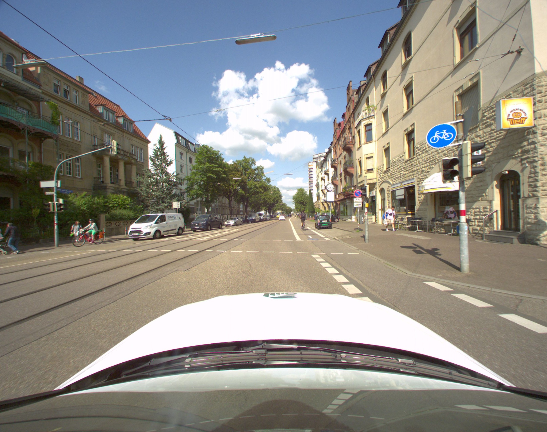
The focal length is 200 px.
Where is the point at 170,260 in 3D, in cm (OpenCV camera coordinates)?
(-372, 157, 712)

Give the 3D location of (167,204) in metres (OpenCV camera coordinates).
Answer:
(-14.09, -1.27, 26.32)

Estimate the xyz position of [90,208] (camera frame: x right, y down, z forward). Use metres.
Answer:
(-16.43, -0.53, 18.03)

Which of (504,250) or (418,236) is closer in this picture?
(504,250)

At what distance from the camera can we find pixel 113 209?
21.2 metres

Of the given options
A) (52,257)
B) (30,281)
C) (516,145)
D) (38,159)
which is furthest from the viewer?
(38,159)

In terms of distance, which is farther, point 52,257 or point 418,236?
point 418,236

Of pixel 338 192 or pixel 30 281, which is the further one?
pixel 338 192

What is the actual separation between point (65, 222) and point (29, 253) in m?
7.46

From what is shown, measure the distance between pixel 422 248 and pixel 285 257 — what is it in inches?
204

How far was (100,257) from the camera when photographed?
8.30m

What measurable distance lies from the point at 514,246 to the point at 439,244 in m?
2.07

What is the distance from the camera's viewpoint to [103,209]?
19267 millimetres

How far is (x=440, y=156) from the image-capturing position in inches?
466

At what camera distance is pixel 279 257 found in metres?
7.12

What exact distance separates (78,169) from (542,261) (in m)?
34.2

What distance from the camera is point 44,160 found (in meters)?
19.4

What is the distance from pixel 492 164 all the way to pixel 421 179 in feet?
16.0

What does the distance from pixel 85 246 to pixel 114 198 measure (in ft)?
35.4

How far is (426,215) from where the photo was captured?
13164 mm

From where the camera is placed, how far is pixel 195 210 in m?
47.6

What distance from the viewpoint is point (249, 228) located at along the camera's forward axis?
22695 mm

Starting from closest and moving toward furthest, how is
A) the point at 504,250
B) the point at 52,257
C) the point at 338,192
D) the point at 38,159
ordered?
1. the point at 504,250
2. the point at 52,257
3. the point at 38,159
4. the point at 338,192
